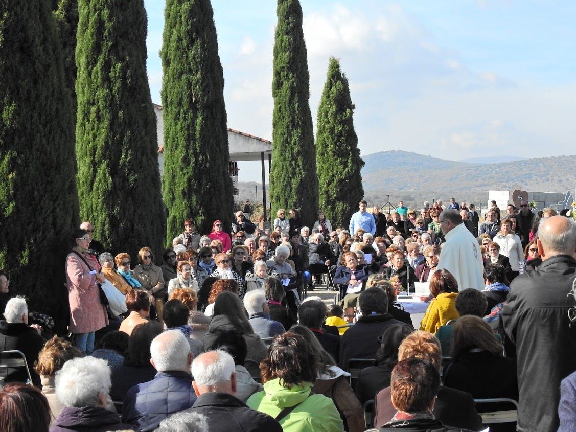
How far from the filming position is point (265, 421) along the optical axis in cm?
349

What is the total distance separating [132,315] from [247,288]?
10.6 ft

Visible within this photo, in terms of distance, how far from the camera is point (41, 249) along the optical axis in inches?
315

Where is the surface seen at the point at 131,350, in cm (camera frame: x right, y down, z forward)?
(-114, 98, 488)

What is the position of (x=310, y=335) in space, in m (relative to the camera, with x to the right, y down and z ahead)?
(0.17, 0.87, 4.86)

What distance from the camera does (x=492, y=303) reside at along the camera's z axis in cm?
737

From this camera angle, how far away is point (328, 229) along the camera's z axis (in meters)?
19.5

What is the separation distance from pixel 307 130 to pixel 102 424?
2022cm

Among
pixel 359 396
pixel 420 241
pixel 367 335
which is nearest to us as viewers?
pixel 359 396

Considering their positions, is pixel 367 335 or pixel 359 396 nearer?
pixel 359 396

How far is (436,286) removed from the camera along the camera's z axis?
6.76 m

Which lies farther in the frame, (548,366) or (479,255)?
(479,255)

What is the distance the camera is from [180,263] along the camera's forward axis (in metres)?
9.27

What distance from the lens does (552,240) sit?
3779 millimetres

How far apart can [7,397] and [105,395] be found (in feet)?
3.58

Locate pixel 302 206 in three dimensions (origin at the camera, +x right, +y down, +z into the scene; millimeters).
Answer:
(482, -327, 22531)

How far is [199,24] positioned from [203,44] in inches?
18.8

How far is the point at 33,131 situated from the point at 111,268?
2.13 m

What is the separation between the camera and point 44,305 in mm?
8023

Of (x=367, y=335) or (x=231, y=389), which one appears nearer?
(x=231, y=389)

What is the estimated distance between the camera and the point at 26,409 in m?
2.59

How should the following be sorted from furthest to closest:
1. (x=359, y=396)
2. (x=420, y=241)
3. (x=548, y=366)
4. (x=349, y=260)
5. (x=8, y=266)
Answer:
1. (x=420, y=241)
2. (x=349, y=260)
3. (x=8, y=266)
4. (x=359, y=396)
5. (x=548, y=366)

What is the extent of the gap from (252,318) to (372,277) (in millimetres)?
2246
